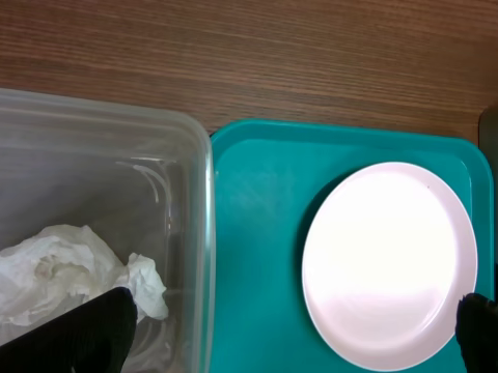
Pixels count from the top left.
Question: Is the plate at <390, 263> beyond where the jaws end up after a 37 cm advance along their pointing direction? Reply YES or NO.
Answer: NO

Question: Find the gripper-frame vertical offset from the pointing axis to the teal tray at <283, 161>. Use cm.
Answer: down by 3.8

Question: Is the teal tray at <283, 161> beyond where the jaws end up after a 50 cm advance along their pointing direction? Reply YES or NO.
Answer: NO

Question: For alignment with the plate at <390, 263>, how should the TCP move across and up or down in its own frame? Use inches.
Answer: right by 3.5; down by 5.4

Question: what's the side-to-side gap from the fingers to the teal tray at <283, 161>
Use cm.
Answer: left by 1.2

